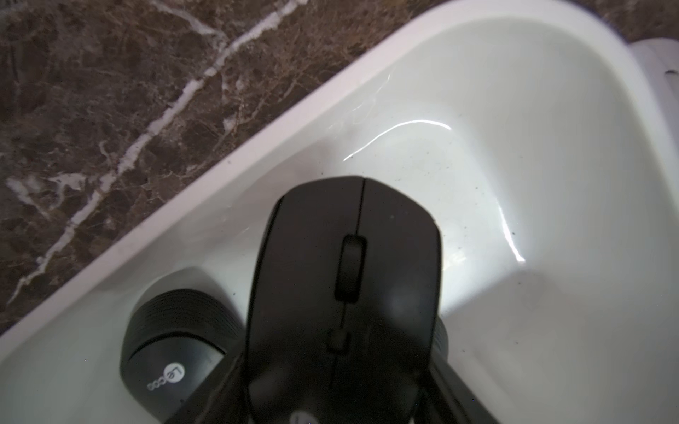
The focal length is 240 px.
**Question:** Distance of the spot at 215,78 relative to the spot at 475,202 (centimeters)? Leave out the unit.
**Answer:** 14.9

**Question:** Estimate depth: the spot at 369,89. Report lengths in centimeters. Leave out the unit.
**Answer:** 12.0

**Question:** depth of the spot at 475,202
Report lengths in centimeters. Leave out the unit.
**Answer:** 12.8

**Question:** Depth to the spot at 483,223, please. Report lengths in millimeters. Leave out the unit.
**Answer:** 130

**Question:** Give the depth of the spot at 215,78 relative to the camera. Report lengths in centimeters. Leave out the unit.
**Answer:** 12.1

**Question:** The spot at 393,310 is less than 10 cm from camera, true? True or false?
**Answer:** True

